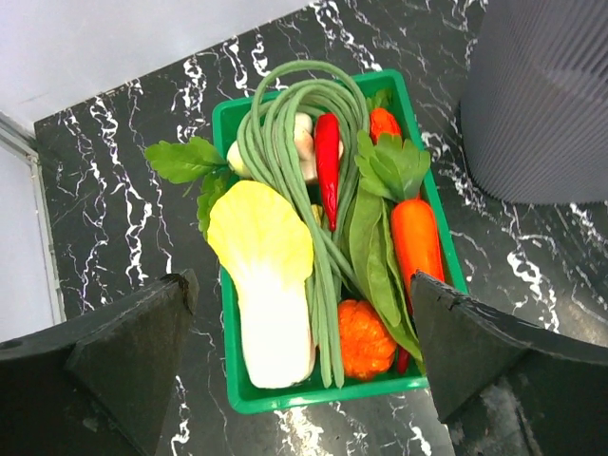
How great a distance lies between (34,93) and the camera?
1.841 feet

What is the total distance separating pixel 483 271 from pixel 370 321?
16.8cm

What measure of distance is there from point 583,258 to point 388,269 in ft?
0.783

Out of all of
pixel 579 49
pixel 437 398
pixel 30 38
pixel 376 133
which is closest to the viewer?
pixel 437 398

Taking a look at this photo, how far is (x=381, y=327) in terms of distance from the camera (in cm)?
34.9

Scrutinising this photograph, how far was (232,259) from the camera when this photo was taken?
1.236 ft

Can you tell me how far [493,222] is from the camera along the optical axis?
446mm

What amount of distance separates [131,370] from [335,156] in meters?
0.364

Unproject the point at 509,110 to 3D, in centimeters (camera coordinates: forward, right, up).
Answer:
(34.2, 19.1, 11.3)

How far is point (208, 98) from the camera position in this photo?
0.570m

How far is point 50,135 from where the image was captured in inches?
23.05

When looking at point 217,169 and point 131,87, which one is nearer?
point 217,169

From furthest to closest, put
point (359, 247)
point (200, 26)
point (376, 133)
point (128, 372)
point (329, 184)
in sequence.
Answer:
point (200, 26) → point (376, 133) → point (329, 184) → point (359, 247) → point (128, 372)

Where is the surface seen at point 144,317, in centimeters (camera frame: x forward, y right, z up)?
(10.3, -4.5, -2.4)

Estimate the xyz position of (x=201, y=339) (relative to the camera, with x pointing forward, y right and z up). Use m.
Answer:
(0.440, -0.123, -0.129)

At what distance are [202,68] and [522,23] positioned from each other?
46.4 cm

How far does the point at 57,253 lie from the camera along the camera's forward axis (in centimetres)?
50.8

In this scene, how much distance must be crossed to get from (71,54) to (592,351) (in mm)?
669

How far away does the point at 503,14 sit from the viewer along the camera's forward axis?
0.325 meters

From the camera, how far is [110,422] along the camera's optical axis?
8.6 centimetres

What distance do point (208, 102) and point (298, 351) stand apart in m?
0.403

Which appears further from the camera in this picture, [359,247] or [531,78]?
[359,247]
